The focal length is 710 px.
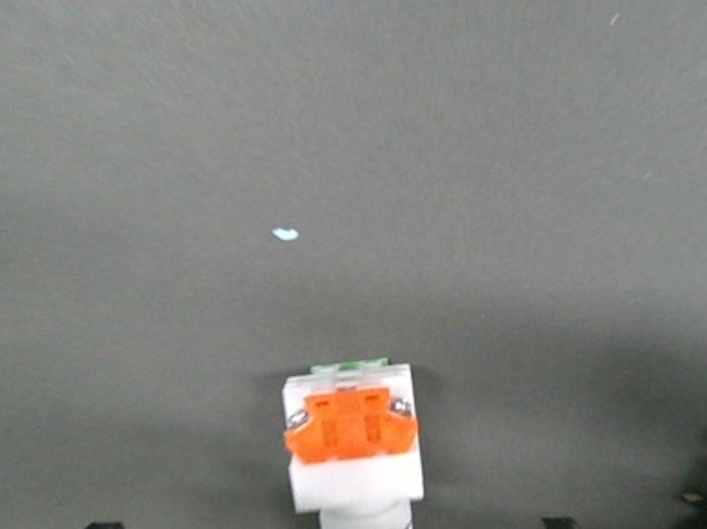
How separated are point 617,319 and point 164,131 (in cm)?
14.8

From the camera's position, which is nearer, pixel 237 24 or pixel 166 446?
pixel 237 24

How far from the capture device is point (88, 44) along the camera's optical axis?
20.7 cm

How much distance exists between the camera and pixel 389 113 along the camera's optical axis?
0.208 m

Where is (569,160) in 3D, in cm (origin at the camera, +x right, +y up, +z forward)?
(6.4, 3.1, 20.9)

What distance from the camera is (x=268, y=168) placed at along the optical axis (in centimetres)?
21.1

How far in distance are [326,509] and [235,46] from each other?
0.137 metres

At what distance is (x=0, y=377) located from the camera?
224 mm

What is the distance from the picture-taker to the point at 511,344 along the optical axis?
0.218 metres

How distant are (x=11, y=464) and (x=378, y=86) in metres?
0.168

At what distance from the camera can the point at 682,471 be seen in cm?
22.4

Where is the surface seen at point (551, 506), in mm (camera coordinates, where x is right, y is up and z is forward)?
(66, -80, 227)

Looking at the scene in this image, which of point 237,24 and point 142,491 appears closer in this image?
point 237,24

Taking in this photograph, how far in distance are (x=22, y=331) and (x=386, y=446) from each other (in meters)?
0.119

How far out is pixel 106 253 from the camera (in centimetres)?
21.7

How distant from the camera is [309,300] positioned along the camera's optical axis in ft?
0.714

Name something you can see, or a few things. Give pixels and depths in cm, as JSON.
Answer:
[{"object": "orange block", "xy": [355, 464], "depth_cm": 19.6}]
